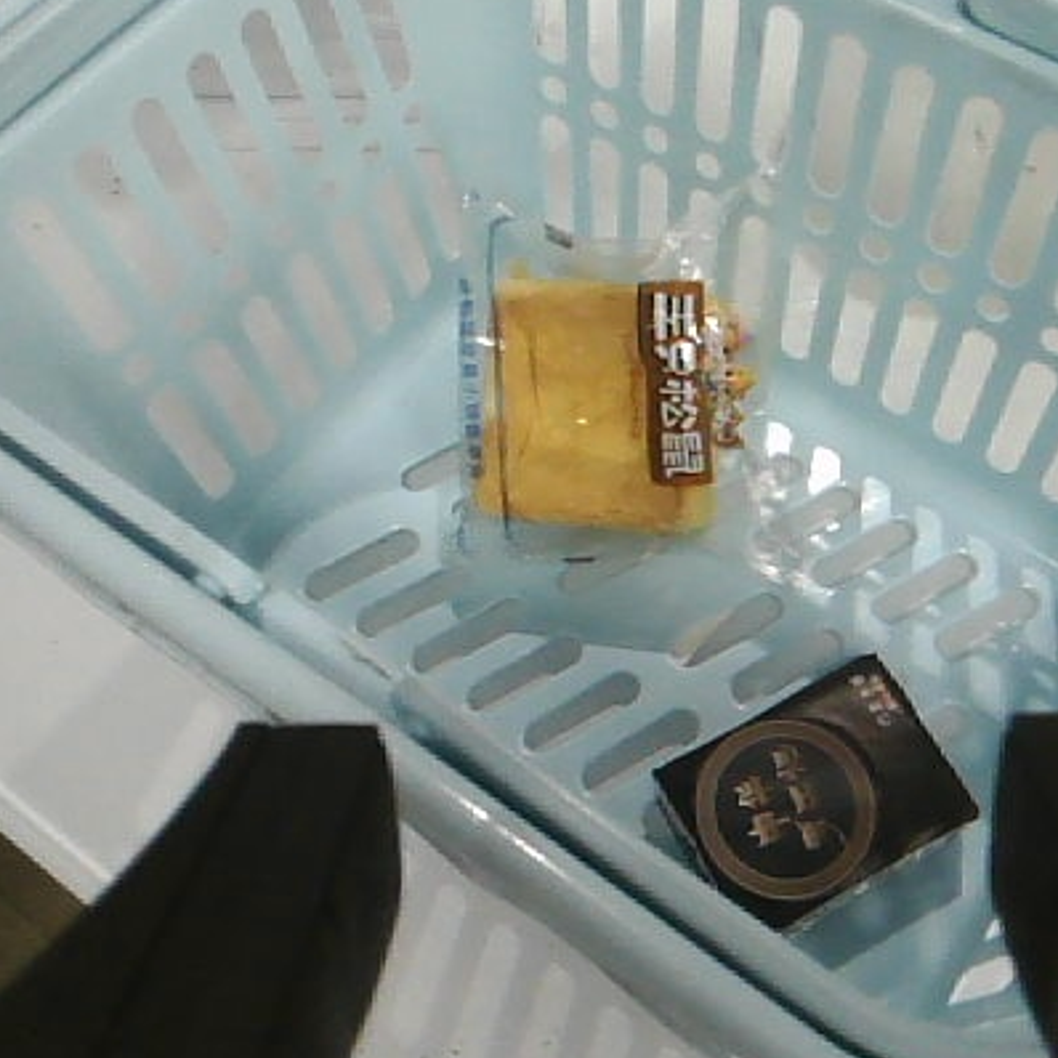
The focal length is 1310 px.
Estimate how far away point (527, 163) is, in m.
0.439
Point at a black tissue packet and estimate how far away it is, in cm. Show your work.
Pixel: (809, 798)
Endpoints: (700, 863), (924, 729)
Size in the image = √((924 - 700)² + (863 - 729)²) = 261 px
Real size ≈ 7.2 cm
Distance from the camera = focal length × real size / size in the image = 1310 × 7.2 / 261 = 36.1 cm
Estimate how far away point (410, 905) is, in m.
0.377
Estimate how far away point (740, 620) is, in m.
0.412
